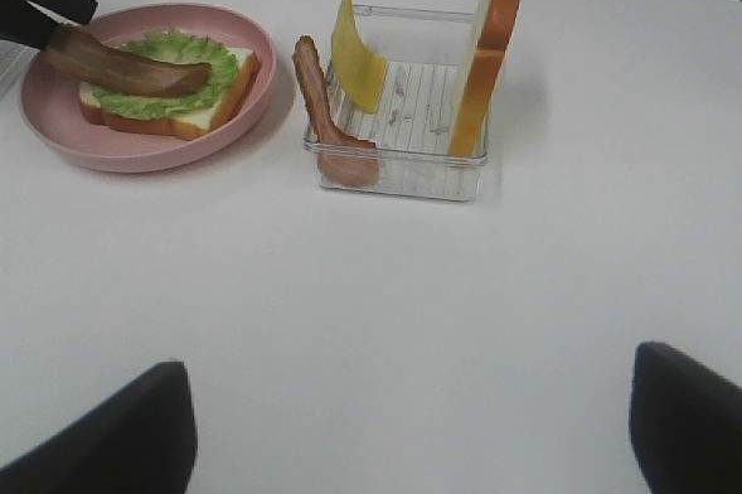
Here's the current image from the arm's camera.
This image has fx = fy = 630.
Along the gripper's own axes, the bread at pixel 494,20 is offset from the fingertips by 6.6 cm right, 5.4 cm up and 33.4 cm forward.
Straight-line range from the fingertips to the bacon at pixel 348,169: 35.3 cm.
